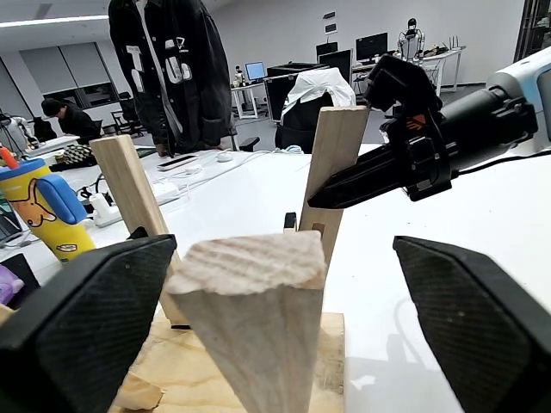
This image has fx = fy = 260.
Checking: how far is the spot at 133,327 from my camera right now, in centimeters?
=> Approximately 7.3 cm.
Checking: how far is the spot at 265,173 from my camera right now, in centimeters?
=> Approximately 72.5 cm.
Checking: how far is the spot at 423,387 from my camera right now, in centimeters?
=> Approximately 22.3 cm.
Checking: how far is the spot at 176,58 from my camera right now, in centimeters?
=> Approximately 94.1 cm.
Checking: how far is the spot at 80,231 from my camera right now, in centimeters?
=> Approximately 45.6 cm.
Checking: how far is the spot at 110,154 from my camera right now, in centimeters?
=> Approximately 20.8 cm.
